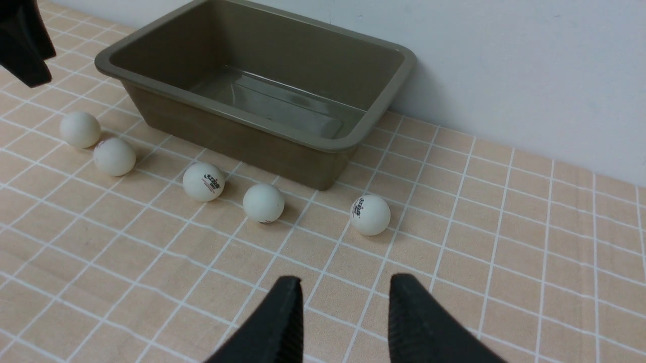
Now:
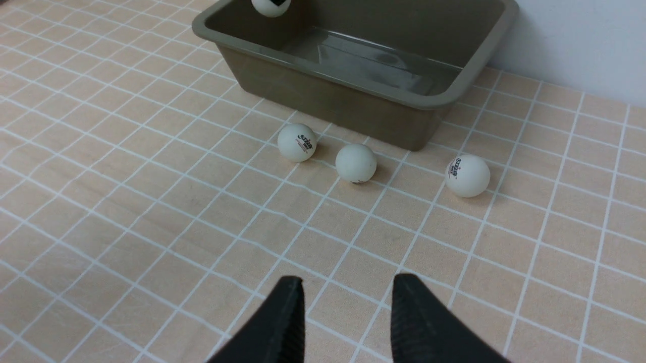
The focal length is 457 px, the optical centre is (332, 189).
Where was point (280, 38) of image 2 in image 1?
[191, 75]
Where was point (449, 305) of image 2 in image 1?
[350, 344]
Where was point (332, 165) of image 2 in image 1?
[240, 205]
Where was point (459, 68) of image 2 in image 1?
[364, 112]
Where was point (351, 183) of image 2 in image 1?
[259, 223]
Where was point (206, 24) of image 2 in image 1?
[110, 60]
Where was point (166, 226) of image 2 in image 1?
[56, 272]
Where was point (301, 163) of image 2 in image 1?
[207, 203]
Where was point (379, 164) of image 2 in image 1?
[287, 204]
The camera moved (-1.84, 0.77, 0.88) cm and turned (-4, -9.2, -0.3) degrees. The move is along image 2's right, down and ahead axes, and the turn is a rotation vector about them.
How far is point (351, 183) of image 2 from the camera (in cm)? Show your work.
Same point in image 1: (259, 223)
Lens distortion: small
With the camera's turn undone = (259, 223) rotated by (4, 9.2, 0.3) degrees = (333, 191)
Disparity in x = 333 − 351 = -18 px
Pixels from centre = 333 − 332 = 1 px
Depth = (focal length × move right − pixels from centre × move ahead) ÷ disparity = (457 × (-1.84) − 1 × 0.88) ÷ (-18) = (-840.88 − 0.88) ÷ (-18) = -841.76 ÷ (-18) = 46.8 cm
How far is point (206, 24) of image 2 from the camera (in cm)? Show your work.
Same point in image 1: (110, 60)
Lens distortion: small
With the camera's turn undone = (110, 60) rotated by (4, 9.2, 0.3) degrees = (192, 33)
Disparity in x = 192 − 206 = -14 px
Pixels from centre = 192 − 332 = -140 px
Depth = (focal length × move right − pixels from centre × move ahead) ÷ disparity = (457 × (-1.84) − (-140) × 0.88) ÷ (-14) = (-840.88 − (-123.2)) ÷ (-14) = -717.68 ÷ (-14) = 51.3 cm
